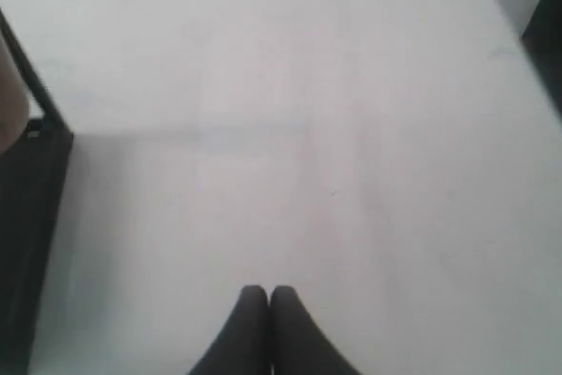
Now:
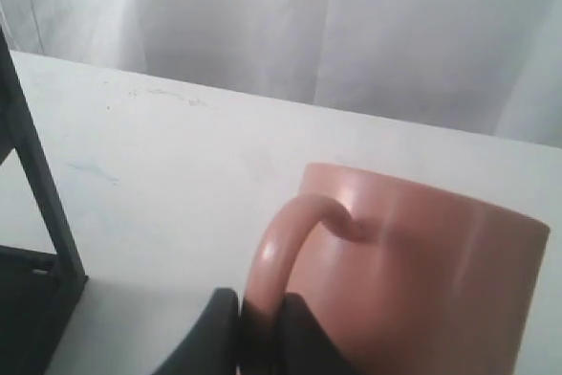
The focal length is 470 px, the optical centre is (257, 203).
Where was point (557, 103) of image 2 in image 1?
out of view
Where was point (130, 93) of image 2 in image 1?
out of view
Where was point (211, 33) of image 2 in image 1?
out of view
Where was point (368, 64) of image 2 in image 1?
out of view
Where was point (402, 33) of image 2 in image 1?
out of view
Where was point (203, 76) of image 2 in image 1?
out of view
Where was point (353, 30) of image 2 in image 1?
out of view
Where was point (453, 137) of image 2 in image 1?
out of view
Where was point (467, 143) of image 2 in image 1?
out of view
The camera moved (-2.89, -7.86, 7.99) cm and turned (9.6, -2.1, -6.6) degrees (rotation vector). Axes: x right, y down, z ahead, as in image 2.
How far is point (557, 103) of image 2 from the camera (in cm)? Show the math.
Same point in image 1: out of view, so can't triangulate
Depth by eye ≈ 54.4 cm
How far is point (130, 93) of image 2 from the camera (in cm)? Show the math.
Same point in image 1: out of view, so can't triangulate
Depth by eye ≈ 56.5 cm
